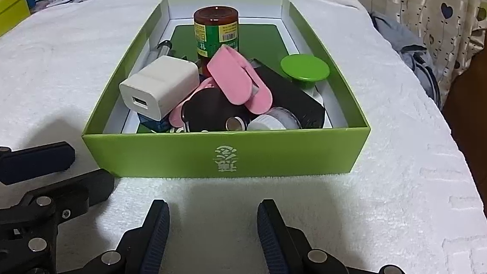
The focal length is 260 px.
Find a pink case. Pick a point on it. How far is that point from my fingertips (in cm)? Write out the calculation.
Where the fingertips would meet: pixel (213, 213), depth ≈ 12.9 cm
Pink case: pixel (234, 77), depth ≈ 14.2 cm
Forward = object depth - fingertip depth = 14.2 - 12.9 = 1.3 cm
Right of the fingertips ≈ 1.2 cm
Down from the fingertips ≈ -7.2 cm
Straight-line distance = √(forward² + right² + down²) = √(1.3² + 1.2² + (-7.2)²) = 7.4 cm
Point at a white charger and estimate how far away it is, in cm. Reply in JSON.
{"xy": [159, 88], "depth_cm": 14.0}
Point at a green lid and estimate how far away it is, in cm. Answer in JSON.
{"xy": [305, 68], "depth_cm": 15.6}
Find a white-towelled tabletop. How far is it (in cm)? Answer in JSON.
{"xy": [404, 154], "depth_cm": 13.8}
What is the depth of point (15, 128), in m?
0.191
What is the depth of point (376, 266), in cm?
9.5
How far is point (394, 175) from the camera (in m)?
0.129
